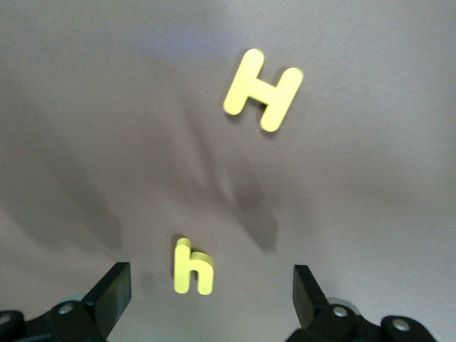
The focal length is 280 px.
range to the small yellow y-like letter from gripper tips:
0.015 m
